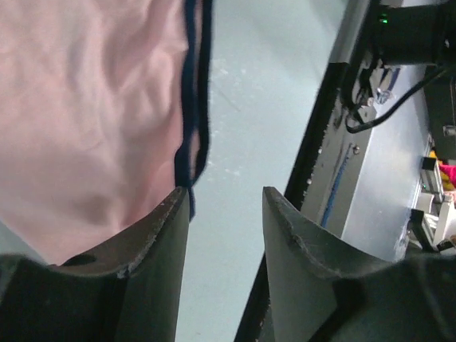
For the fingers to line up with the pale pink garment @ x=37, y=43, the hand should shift 71 mm to the left.
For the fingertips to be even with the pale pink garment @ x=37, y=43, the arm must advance 33 mm.
